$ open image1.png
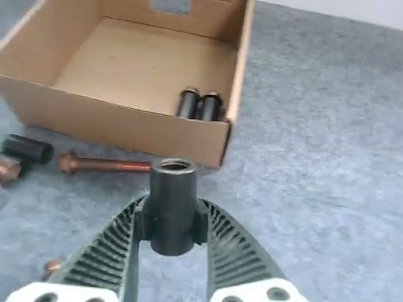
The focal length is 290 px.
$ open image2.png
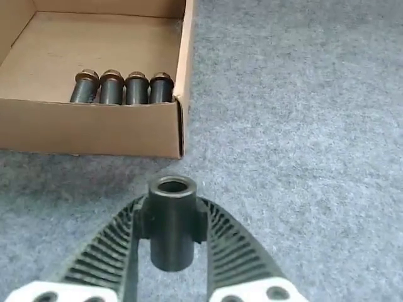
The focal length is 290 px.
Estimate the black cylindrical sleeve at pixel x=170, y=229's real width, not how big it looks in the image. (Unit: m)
0.017

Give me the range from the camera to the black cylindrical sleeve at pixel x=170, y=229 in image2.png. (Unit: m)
0.111

